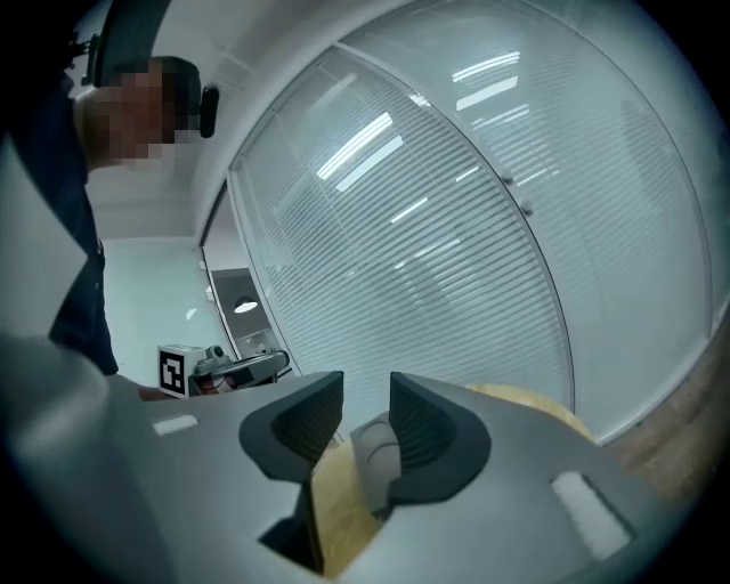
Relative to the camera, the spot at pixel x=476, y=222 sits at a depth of 43.0cm.
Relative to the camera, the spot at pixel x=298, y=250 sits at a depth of 76.3cm.
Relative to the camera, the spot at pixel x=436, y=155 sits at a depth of 44.2cm.
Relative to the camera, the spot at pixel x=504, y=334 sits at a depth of 42.7cm.
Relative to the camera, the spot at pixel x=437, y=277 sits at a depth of 50.8cm.
